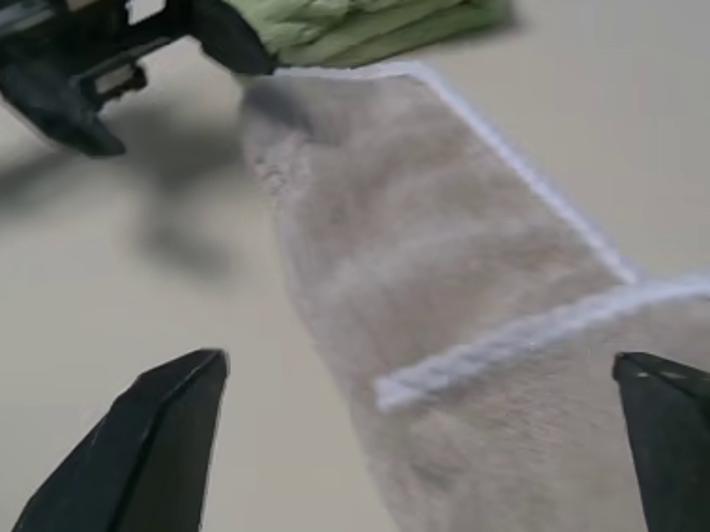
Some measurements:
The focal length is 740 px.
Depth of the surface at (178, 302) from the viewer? 313 mm
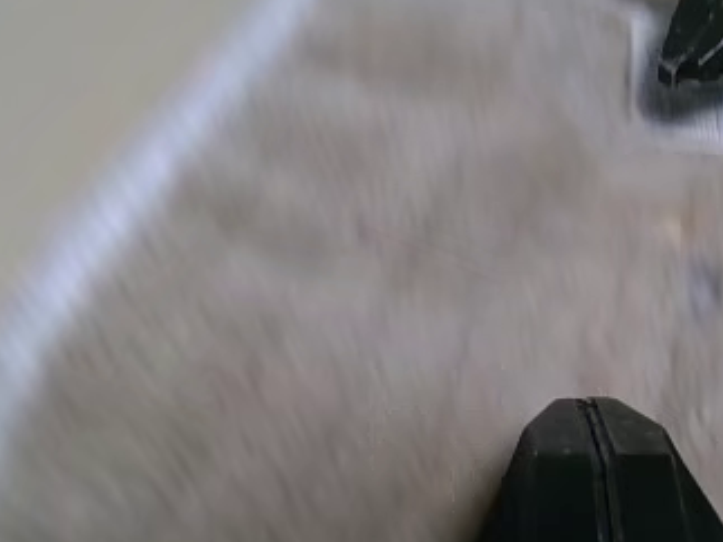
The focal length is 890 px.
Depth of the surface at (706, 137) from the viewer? 189 mm
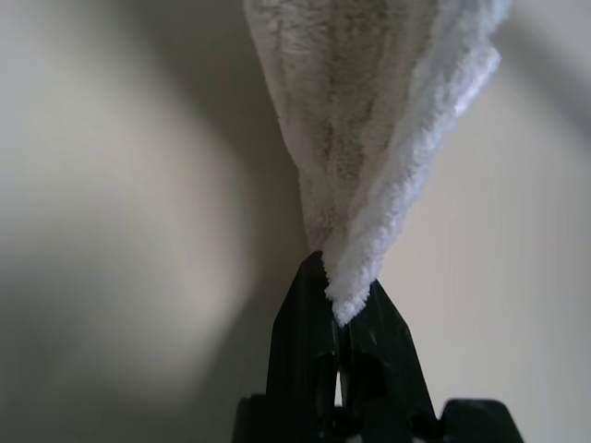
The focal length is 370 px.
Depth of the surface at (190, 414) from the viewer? 101 mm
